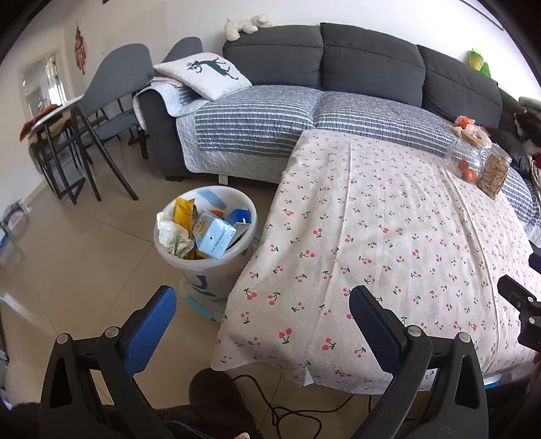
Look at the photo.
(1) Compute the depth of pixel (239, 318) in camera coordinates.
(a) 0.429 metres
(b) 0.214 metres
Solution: b
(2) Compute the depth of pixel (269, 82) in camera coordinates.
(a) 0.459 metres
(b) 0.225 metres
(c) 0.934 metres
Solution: c
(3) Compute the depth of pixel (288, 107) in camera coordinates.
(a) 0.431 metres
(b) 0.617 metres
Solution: b
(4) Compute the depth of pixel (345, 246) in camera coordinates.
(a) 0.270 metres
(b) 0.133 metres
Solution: a
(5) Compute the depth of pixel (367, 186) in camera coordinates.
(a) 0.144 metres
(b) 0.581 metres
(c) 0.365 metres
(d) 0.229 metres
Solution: c
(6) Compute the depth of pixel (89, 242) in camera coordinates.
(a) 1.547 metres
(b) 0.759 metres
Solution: b
